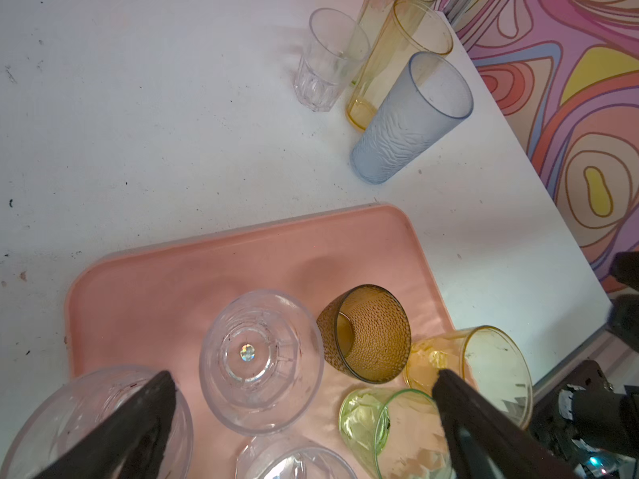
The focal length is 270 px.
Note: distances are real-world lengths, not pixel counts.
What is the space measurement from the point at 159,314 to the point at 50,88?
9.95 inches

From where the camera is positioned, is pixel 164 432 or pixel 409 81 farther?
pixel 409 81

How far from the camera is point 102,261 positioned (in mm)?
226

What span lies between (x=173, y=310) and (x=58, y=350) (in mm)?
86

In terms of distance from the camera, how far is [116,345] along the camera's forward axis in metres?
0.218

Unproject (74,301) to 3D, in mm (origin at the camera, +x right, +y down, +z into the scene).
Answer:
(-204, 48, 213)

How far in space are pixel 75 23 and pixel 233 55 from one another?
0.181 m

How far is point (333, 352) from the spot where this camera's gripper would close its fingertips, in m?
0.139

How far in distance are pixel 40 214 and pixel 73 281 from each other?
0.219 ft

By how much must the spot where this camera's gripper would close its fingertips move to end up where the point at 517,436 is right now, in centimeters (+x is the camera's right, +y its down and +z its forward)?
(5.3, -0.6, -2.7)

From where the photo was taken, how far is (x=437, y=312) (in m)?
0.359

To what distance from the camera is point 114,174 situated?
0.858 ft

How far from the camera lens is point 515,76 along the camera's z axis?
2.060ft

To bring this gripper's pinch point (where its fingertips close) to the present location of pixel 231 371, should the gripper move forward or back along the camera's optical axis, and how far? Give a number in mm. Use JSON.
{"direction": "forward", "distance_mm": 149}

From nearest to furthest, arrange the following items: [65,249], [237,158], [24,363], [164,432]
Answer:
[164,432] < [24,363] < [65,249] < [237,158]

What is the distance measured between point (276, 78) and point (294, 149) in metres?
0.115

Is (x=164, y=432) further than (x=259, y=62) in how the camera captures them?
No

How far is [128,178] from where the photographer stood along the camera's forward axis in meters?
0.265

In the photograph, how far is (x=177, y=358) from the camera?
0.233 m

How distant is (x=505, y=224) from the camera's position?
480mm

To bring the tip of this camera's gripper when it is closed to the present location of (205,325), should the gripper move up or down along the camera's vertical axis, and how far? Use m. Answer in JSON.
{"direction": "down", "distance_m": 0.027}

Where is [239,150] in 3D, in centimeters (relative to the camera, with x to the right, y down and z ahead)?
(-10.0, -10.3, 32.6)

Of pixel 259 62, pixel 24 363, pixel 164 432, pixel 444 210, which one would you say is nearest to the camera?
pixel 164 432

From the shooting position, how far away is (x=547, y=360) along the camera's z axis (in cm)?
41.2

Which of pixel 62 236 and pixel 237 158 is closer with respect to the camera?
pixel 62 236

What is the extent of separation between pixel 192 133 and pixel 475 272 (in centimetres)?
42.8

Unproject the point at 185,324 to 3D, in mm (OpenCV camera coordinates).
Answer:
(-124, 74, 243)
